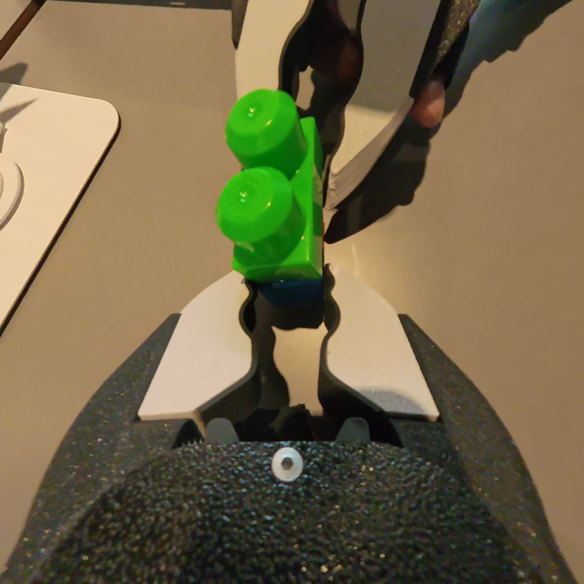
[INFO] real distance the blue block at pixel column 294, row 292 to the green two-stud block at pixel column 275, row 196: 0.056 m
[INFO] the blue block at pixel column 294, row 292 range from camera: 0.125 m
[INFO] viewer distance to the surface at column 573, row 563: 0.110 m
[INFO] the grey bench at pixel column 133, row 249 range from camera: 0.176 m
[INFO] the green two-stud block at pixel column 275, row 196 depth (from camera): 0.076 m
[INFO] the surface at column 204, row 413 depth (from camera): 0.066 m
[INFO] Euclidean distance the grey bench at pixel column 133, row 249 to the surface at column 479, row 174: 0.230 m
